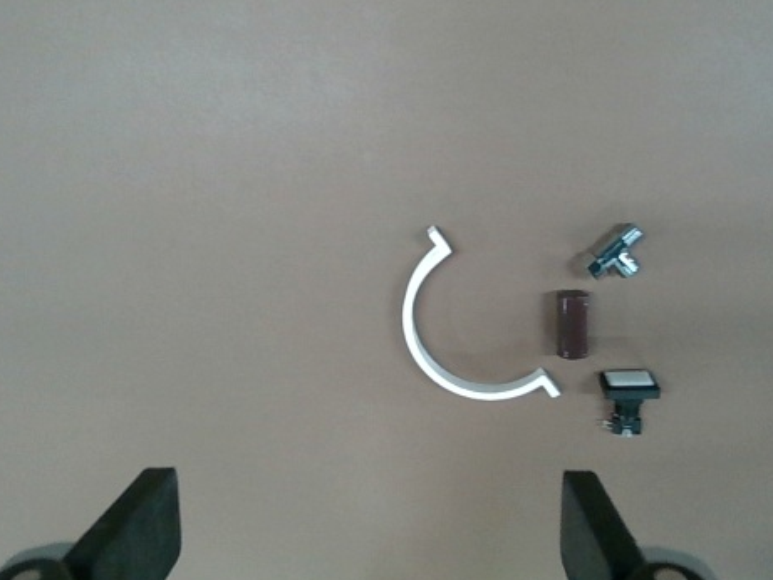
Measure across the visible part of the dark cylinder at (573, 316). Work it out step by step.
Physical span ≈ 6.5 cm
Edge pixels: (573, 290), (573, 359)
Span in the image = 359 − 290 = 69 px
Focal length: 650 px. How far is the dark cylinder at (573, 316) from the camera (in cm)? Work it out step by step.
Distance = focal length × physical span ÷ span in the image = 650 × 6.5 ÷ 69 = 61.2 cm
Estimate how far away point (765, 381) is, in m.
0.63
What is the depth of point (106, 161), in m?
0.63
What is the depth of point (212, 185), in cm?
62.7
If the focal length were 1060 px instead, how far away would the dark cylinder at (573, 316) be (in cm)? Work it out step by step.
Distance = focal length × physical span ÷ span in the image = 1060 × 6.5 ÷ 69 = 99.9 cm
